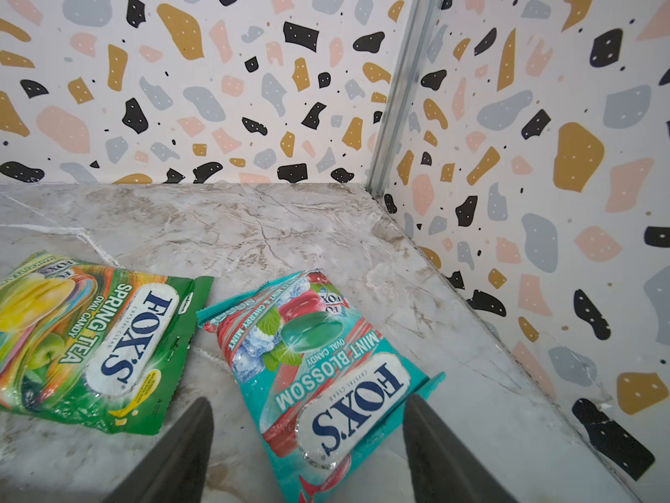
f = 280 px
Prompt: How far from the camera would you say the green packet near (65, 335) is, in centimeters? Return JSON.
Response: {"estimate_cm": 17.9}

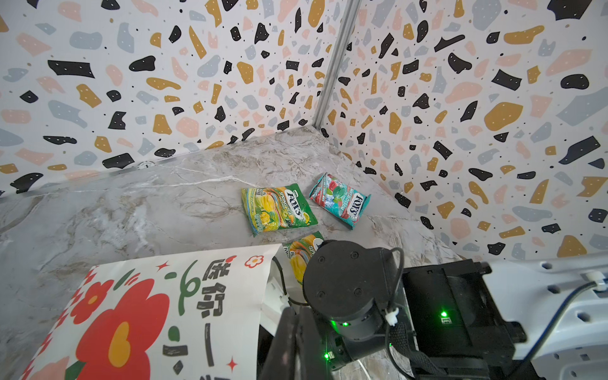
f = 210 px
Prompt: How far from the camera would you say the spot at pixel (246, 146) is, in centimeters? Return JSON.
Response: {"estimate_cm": 67.1}

